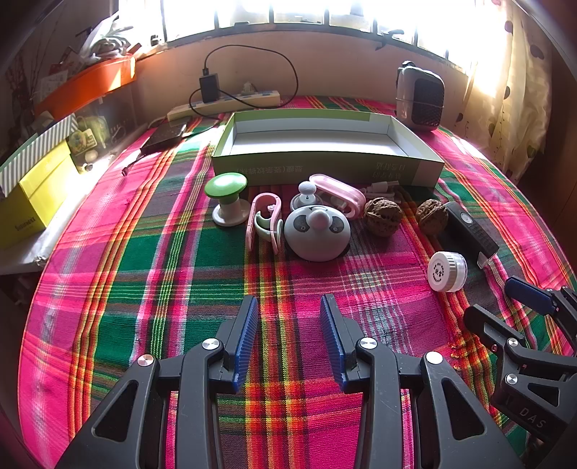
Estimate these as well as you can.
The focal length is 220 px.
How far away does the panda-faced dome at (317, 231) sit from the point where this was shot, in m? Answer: 0.142 m
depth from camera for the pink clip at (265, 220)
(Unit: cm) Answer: 15.5 cm
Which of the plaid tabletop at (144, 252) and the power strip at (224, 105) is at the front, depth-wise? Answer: the plaid tabletop
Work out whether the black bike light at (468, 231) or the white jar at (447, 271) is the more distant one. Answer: the black bike light
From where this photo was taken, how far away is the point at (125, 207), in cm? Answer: 19.5 cm
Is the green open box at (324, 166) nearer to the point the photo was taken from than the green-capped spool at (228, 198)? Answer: no
